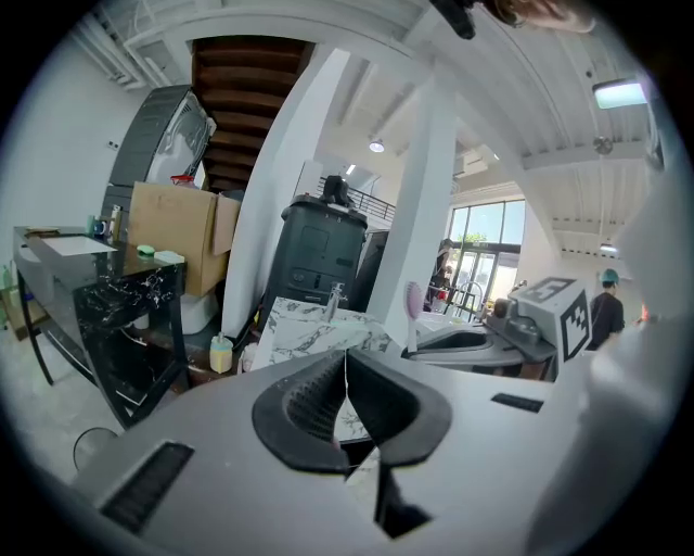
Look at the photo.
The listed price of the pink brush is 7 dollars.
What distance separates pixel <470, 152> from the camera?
The depth at pixel <470, 152> is 365.2 centimetres.
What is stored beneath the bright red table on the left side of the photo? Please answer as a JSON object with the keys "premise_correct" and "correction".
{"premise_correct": false, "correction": "The table on the left is black, not bright red."}
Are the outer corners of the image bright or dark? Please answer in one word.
Dark
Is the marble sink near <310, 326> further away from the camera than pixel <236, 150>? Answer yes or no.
no
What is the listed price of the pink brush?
The listed price of the pink brush is 7 dollars.
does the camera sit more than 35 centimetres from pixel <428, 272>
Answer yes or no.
yes
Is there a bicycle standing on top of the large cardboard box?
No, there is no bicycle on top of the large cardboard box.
